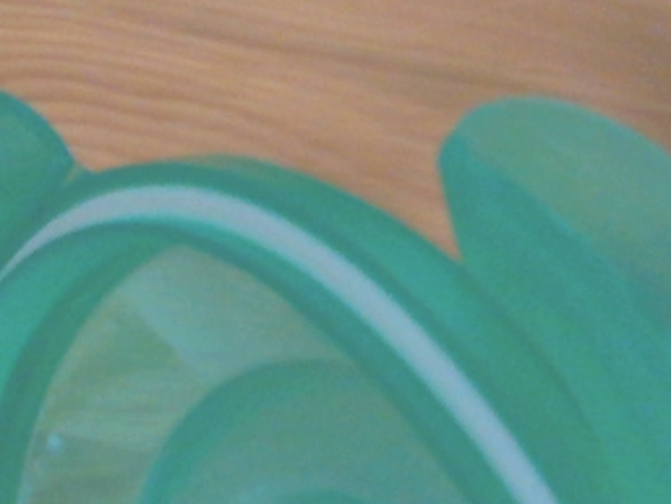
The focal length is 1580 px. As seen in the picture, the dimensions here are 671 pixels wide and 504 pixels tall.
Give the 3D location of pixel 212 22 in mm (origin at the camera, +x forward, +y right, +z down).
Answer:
(410, -31, -58)

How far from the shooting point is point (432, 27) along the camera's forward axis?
0.43m

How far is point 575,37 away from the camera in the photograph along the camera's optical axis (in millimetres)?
439

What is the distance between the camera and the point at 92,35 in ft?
1.31

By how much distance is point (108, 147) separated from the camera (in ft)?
1.32

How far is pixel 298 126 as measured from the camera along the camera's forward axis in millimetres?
417

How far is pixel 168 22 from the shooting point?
406 millimetres

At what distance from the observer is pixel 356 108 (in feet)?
1.38

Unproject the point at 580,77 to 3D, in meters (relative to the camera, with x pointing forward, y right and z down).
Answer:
(0.440, 0.068, -0.048)

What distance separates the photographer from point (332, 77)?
0.42 metres

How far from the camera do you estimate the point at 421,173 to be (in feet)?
1.40
